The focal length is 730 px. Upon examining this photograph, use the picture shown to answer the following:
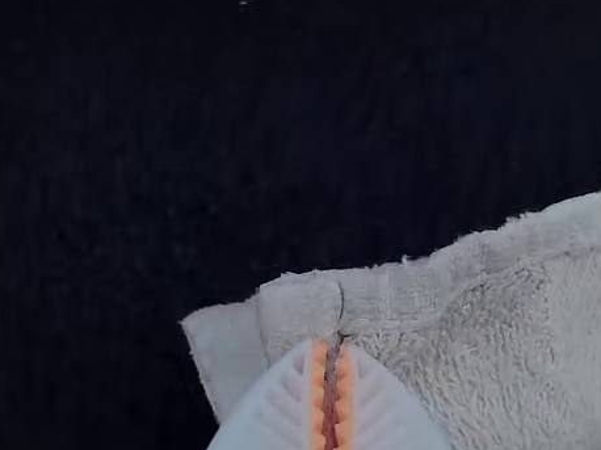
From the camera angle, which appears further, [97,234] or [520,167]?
[520,167]

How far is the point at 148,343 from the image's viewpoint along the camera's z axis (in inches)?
8.49

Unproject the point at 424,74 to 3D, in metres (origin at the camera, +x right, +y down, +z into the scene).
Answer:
(0.046, -0.056, 0.262)

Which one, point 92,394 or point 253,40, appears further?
point 253,40

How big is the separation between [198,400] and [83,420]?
0.122 feet

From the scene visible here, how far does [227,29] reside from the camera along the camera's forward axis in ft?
0.84

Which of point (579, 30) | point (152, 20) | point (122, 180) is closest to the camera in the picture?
point (122, 180)

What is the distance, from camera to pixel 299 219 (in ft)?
0.77

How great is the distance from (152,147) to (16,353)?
0.08 meters

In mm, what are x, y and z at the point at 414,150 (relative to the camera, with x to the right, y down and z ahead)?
(40, -26, 251)

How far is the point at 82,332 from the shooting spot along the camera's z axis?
0.21 m

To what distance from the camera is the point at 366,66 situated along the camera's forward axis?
0.26 metres

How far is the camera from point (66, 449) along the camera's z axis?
0.658 ft

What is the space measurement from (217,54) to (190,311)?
9.3 cm

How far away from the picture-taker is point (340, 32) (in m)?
0.26

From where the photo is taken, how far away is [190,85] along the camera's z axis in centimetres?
24.6

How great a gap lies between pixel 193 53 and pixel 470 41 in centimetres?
10.8

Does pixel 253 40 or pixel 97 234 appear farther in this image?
pixel 253 40

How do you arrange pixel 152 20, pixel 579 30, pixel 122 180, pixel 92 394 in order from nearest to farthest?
pixel 92 394
pixel 122 180
pixel 152 20
pixel 579 30

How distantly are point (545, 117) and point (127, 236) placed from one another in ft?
0.53

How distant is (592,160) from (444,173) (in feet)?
0.21

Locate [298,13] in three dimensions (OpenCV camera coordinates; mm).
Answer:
(-1, -79, 262)

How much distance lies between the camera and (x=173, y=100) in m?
0.24
